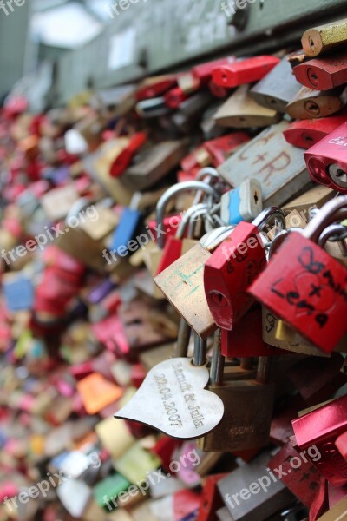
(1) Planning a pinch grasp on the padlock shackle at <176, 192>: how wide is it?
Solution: 3.8 cm
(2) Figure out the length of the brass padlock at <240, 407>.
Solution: 6.7 cm
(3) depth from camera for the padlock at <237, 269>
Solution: 35.6 cm
